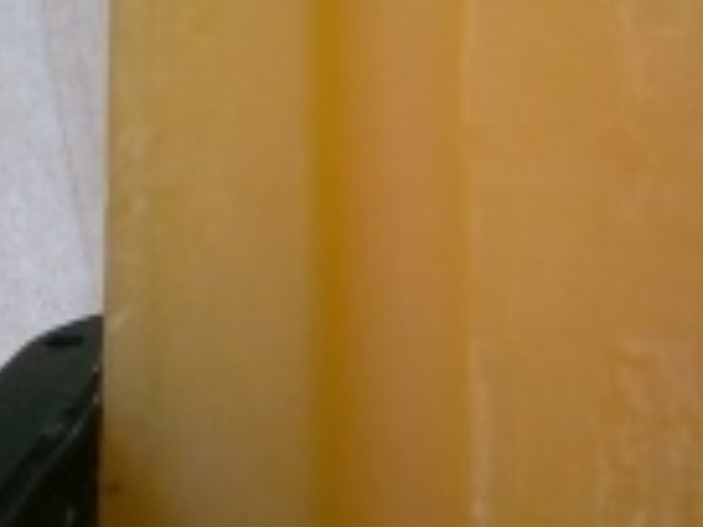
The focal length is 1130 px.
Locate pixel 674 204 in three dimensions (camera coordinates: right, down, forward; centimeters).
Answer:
(2.4, -0.4, 8.3)

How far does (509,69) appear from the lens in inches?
3.33

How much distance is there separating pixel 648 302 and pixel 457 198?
1.6 cm

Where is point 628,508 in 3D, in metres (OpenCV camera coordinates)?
(0.017, 0.015, 0.067)

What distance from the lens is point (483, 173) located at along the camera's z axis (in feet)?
0.277

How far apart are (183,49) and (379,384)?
3.1 cm

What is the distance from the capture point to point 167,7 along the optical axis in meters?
0.089

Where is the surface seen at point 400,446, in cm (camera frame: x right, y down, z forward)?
(0.4, 1.4, 8.6)

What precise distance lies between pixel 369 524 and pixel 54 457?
2.6 cm

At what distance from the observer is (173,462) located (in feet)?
0.242

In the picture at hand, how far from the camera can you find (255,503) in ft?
0.277

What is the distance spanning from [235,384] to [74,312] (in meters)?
0.094

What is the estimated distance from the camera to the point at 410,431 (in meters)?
0.086

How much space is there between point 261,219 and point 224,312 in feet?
0.033

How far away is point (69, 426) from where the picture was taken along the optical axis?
0.078 m

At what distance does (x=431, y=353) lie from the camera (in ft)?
0.285

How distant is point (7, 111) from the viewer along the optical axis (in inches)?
6.93
